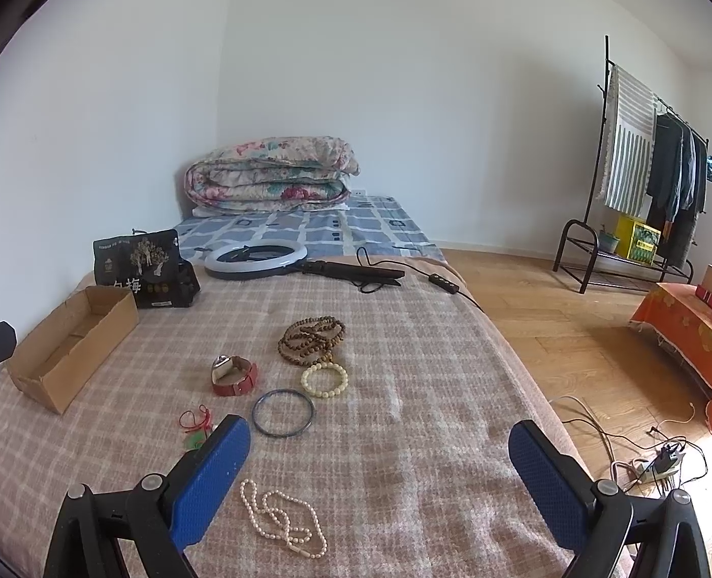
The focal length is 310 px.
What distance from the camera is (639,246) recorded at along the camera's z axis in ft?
4.69

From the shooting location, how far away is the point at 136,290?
517mm

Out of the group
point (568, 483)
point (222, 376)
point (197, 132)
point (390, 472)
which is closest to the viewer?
point (568, 483)

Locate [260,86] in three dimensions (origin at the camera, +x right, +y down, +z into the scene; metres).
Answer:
(-0.548, -1.154, 1.436)

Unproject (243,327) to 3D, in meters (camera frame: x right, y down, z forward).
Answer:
(-0.182, 0.058, 0.480)

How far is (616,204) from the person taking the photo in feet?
4.50

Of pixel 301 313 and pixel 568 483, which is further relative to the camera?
pixel 301 313

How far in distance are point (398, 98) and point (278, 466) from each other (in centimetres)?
179.4

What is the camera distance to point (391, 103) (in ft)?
5.02

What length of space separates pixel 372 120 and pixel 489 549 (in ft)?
5.98

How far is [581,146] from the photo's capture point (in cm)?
158.5

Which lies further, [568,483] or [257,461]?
[257,461]

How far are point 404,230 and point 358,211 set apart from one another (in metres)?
0.34

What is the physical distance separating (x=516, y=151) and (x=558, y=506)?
2.07m

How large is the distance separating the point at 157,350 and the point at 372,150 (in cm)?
156.7

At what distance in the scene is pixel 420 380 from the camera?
0.39 m

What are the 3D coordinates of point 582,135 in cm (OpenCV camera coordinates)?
(151.5, -112.9, 154.8)

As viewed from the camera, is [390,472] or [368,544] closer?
[368,544]

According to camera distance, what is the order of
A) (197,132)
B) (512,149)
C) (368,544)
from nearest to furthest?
(368,544) < (197,132) < (512,149)

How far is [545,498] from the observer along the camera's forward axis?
0.06 m

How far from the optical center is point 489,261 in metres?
1.81

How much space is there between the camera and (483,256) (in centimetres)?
188.1

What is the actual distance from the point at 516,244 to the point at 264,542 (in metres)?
2.16
